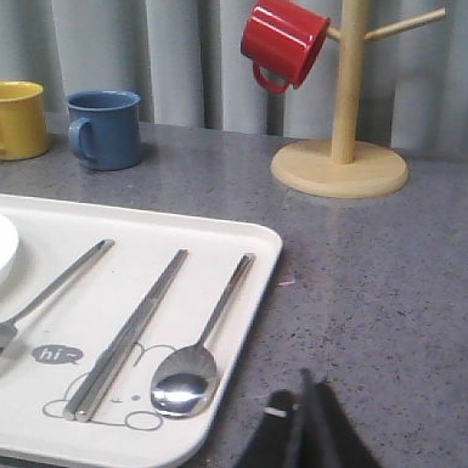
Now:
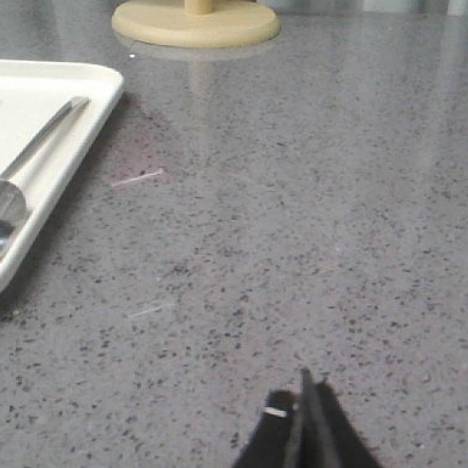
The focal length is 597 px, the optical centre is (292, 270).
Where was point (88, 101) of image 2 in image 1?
[254, 259]
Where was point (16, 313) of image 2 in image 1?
[208, 460]
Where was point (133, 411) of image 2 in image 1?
out of view
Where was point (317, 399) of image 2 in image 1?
on the gripper
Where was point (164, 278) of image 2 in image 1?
hidden
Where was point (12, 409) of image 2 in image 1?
out of view
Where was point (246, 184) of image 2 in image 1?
[371, 354]
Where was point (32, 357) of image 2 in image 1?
out of view
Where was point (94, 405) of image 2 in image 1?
out of view
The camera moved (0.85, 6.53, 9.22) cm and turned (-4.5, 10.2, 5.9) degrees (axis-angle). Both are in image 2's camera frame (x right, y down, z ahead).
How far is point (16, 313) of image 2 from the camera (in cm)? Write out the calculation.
Match in image 1: (208, 460)
Lens distortion: small
Corrected for the turn = (208, 460) rotated by (4.5, -10.2, -5.9) degrees = (117, 429)
Disparity in y = 429 - 313 = 116 px
Pixels from centre = 429 - 270 = 159 px
Depth = (focal length · move down - pixels from centre · move ahead) / disparity = (597 · 6.53 - 159 · 9.22) / 116 = (3898.41 - 1465.98) / 116 = 2432.43 / 116 = 21.0 cm
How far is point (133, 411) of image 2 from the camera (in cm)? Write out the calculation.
Match in image 1: out of view, so can't triangulate
Estimated depth ≈ 17.9 cm
